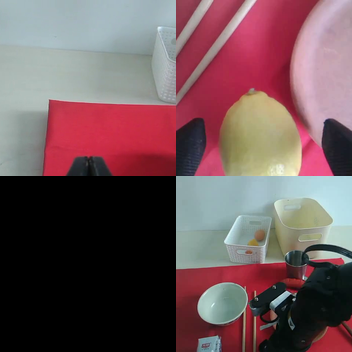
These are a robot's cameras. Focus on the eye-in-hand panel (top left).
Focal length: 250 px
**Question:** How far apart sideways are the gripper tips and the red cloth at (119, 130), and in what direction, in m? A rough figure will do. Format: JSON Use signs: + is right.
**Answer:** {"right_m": 0.05}

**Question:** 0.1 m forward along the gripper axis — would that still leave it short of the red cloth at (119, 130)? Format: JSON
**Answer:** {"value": true}

